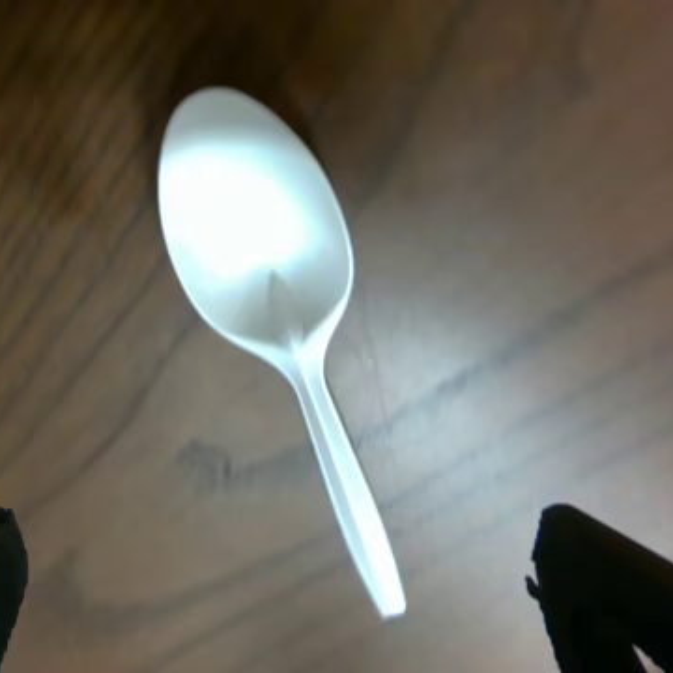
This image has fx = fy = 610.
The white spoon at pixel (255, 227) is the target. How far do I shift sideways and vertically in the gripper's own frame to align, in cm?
0.3 to the left / 3.7 up
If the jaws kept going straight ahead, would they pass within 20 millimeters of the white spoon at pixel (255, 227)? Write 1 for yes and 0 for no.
0
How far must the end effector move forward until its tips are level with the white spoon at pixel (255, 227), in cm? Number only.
5.7
